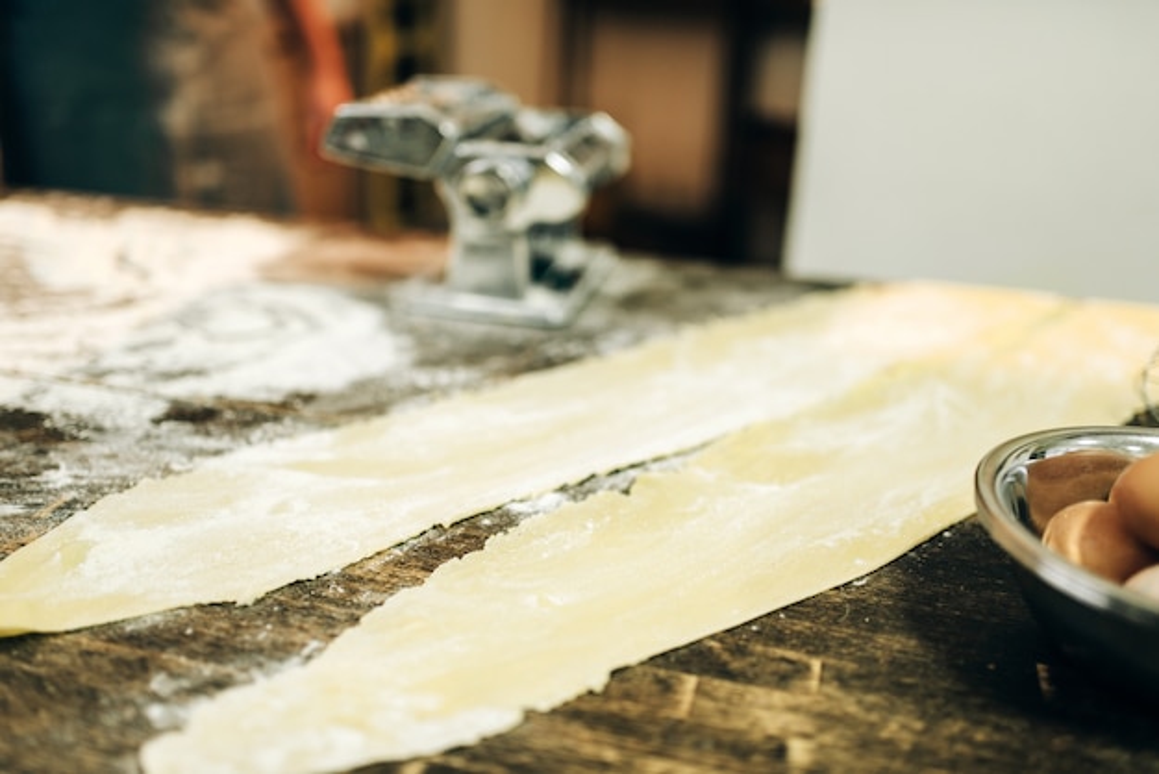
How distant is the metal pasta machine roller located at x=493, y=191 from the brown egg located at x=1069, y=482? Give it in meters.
Around 0.455 meters.

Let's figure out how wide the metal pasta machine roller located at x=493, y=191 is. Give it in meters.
Just about 0.197 meters.

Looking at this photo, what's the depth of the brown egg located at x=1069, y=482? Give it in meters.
About 0.702 meters.

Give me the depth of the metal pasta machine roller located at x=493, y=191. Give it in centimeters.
Around 101.4 centimeters.

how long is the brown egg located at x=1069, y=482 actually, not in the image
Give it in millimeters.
It measures roughly 50 millimeters.

